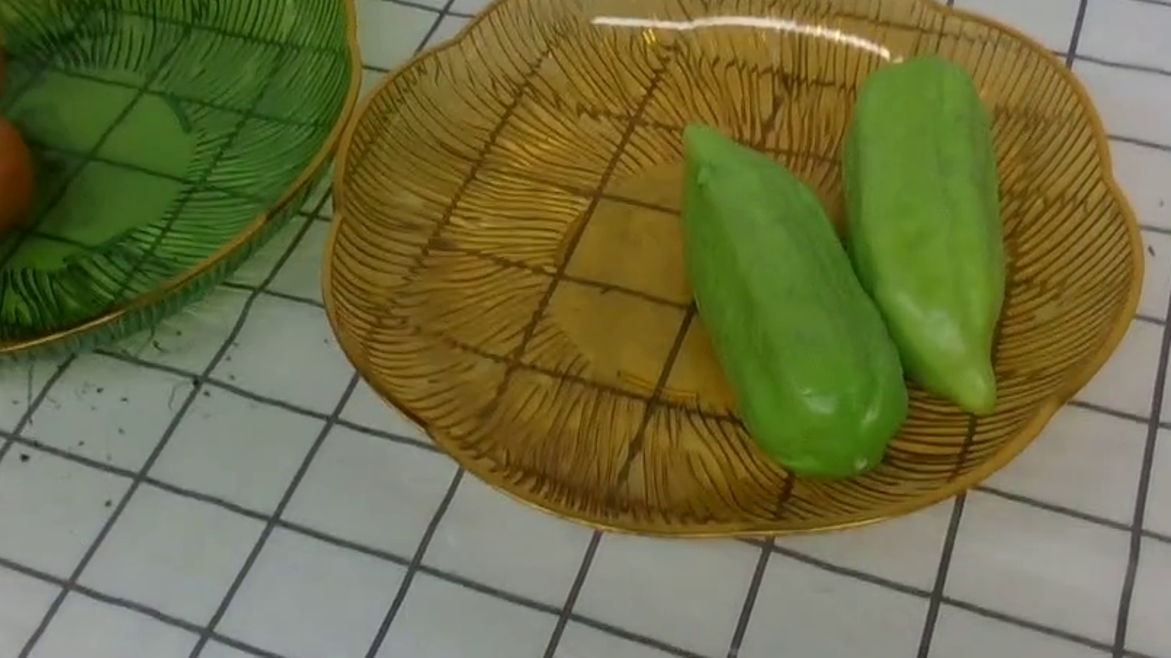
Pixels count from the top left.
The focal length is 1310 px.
(1) Jaw opening for the cucumber seen at <805, 349>? Use a full sentence.
Solution: The cucumber seen at <805, 349> is approximately 4.6cm in width.
